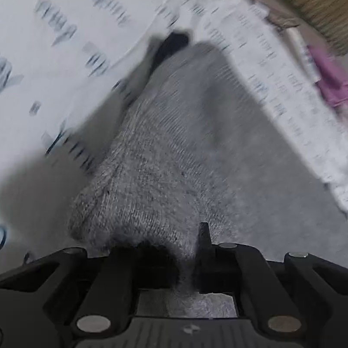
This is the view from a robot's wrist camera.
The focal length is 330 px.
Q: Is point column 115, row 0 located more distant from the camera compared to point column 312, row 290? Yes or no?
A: yes
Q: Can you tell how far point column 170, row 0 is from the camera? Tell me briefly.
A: 31.6 centimetres.
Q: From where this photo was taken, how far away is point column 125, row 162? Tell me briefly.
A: It's roughly 14.7 centimetres from the lens.
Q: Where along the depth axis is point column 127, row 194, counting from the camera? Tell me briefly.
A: Close to 13.7 centimetres.
